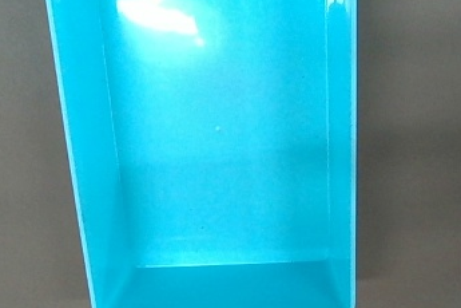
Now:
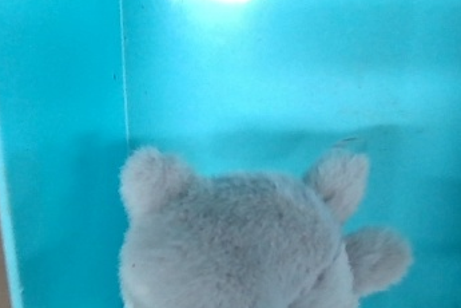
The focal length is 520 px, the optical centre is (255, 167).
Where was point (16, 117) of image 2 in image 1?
[69, 99]
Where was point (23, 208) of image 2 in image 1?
[73, 137]
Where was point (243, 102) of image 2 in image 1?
[168, 92]
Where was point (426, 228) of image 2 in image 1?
[266, 147]
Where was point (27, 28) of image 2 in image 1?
[70, 64]
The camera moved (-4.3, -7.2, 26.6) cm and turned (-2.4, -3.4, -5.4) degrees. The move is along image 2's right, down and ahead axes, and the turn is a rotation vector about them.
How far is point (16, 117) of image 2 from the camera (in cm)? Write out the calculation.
In image 1: (69, 99)
Lens distortion: small
Without the rotation = (69, 99) rotated by (2.4, 3.4, 5.4) degrees = (110, 63)
Parallax in x = 110 - 16 = 94 px
Pixels from centre = 110 - 255 = -145 px
Depth = (focal length * move right - pixels from centre * move ahead) / parallax = (520 * (-4.3) - (-145) * 26.6) / 94 = (-2236 - (-3857)) / 94 = 1621 / 94 = 17.2 cm
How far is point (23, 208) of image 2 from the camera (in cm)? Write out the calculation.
In image 1: (73, 137)
Lens distortion: small
Without the rotation = (73, 137) rotated by (2.4, 3.4, 5.4) degrees = (111, 101)
Parallax in y = 101 - 208 = -107 px
Pixels from centre = 101 - 167 = -66 px
Depth = (focal length * move down - pixels from centre * move ahead) / parallax = (520 * (-7.2) - (-66) * 26.6) / (-107) = (-3744 - (-1755.6)) / (-107) = -1988.4 / (-107) = 18.6 cm
